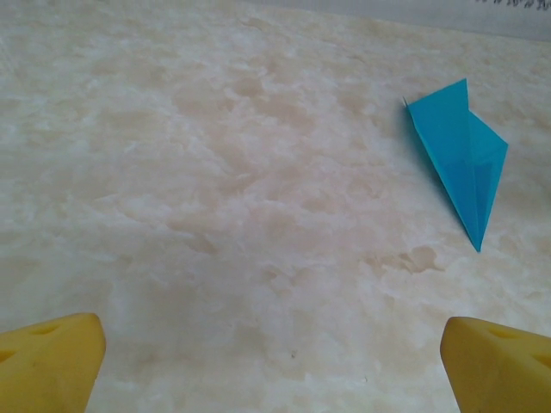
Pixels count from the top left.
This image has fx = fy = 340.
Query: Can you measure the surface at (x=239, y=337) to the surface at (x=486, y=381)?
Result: 20.9 cm
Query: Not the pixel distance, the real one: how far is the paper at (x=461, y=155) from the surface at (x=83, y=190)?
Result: 38.5 cm
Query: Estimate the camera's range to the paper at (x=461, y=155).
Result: 36.5 cm
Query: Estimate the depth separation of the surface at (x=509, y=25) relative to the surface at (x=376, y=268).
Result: 28.5 cm
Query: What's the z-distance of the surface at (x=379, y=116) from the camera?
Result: 42.4 cm
